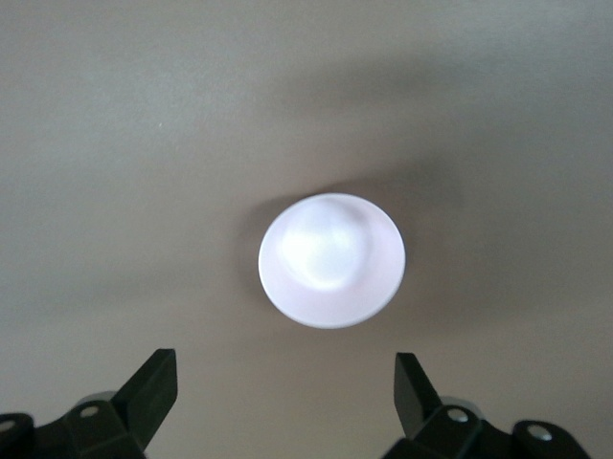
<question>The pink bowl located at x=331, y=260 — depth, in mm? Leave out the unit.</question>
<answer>338</answer>
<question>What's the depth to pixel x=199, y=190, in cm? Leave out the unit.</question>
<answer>32</answer>
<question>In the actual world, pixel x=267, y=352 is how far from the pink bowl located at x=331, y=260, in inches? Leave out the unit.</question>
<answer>5</answer>
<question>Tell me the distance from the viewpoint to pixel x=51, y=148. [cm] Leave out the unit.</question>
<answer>30</answer>
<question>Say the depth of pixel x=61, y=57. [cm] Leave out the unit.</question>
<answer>28</answer>
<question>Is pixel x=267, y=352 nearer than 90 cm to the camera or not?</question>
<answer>Yes.</answer>
